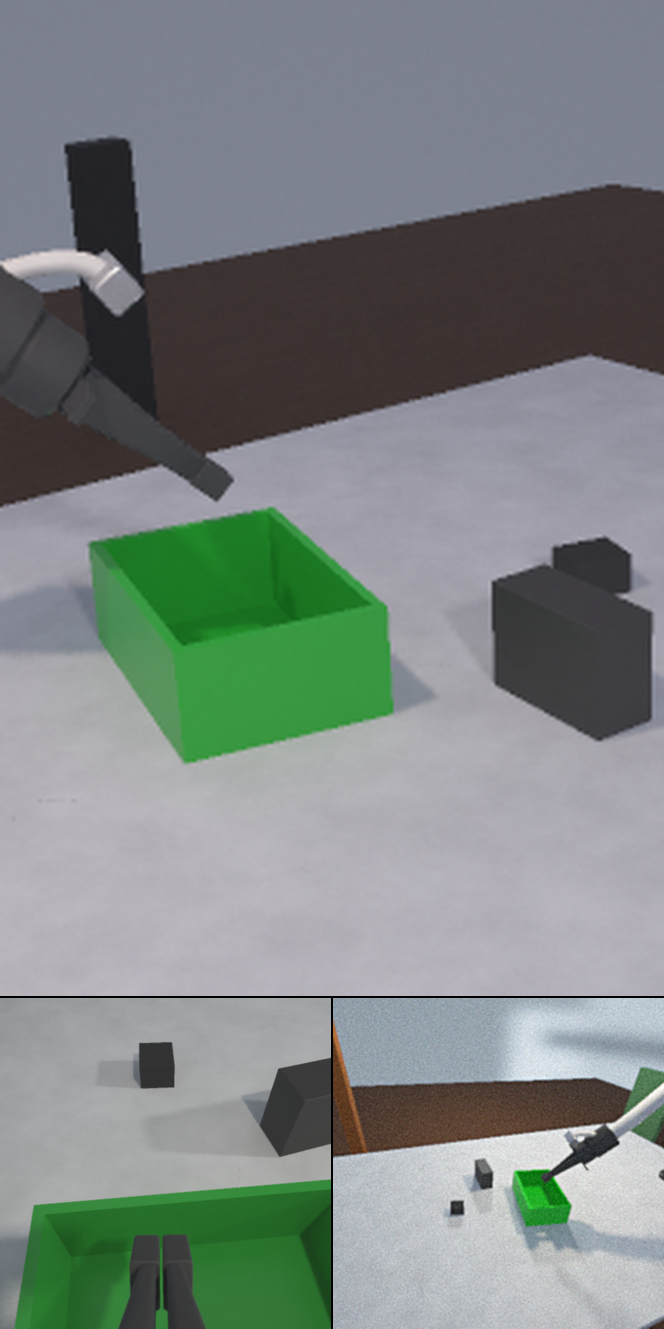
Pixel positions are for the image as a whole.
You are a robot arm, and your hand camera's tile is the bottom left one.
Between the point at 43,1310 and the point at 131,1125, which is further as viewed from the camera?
the point at 131,1125

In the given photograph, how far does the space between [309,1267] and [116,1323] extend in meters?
0.15

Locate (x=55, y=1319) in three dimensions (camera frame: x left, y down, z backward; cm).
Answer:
(6.7, 9.4, -20.3)

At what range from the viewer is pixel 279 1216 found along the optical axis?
0.761 ft

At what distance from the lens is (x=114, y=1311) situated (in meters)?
0.23

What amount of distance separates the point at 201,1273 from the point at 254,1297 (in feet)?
0.13

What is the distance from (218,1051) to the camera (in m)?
0.41

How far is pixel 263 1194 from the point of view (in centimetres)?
20.5

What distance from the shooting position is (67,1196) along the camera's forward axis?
11.37 inches

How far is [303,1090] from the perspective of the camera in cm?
26.2

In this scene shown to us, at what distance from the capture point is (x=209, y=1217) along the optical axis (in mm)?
223

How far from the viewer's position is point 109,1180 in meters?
0.30

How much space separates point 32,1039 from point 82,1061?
0.273 ft

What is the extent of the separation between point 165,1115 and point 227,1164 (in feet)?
0.28

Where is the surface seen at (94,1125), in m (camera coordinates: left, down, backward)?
(0.072, -0.039, -0.338)
